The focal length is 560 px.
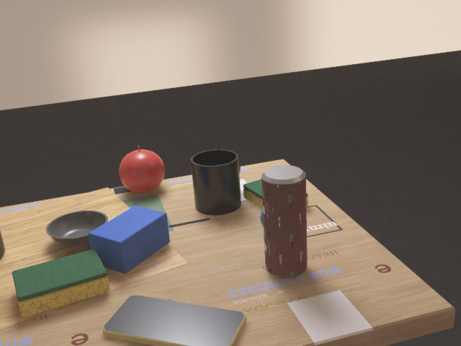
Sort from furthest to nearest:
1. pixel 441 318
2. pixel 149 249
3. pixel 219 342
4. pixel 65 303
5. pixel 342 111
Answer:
pixel 342 111 > pixel 149 249 > pixel 65 303 > pixel 441 318 > pixel 219 342

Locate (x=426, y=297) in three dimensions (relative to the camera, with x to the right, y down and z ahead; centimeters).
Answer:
(22.4, 14.2, 64.0)

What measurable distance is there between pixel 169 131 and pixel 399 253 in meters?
2.185

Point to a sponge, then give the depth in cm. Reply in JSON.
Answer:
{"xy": [60, 282], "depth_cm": 66.3}

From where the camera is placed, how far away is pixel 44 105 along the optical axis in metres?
5.019

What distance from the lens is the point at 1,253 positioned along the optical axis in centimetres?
77.9

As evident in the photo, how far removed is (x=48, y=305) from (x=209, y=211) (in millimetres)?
295

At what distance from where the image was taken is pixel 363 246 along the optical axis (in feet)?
2.474

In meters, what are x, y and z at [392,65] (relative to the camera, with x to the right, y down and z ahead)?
(1.635, -1.089, 5.645)

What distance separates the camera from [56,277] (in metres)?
0.675

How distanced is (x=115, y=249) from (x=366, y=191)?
2.343 m

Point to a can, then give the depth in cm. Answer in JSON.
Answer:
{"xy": [284, 220], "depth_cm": 65.8}

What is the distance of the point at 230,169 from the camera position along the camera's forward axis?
84.9 cm

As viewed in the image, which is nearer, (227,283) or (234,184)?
(227,283)

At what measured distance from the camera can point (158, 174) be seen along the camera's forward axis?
94.2 cm

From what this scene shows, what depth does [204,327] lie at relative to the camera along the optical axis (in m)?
0.601

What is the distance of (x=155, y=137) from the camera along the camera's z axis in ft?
13.003

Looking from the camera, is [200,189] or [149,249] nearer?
[149,249]

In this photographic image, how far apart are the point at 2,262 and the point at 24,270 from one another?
4.02 inches
